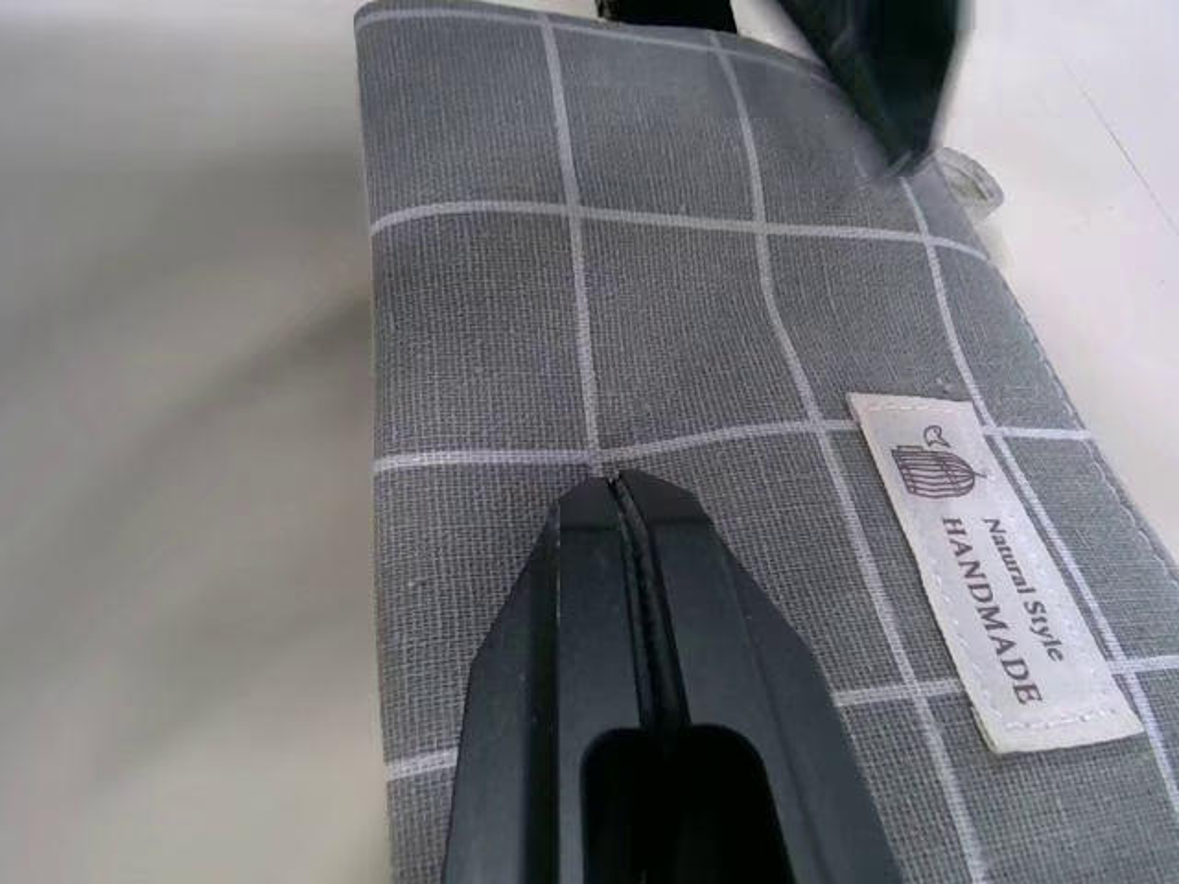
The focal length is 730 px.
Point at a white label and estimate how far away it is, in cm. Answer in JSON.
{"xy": [971, 562], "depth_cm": 10.4}
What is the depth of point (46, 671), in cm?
9.5
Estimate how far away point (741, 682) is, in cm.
6.2
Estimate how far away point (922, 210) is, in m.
0.14
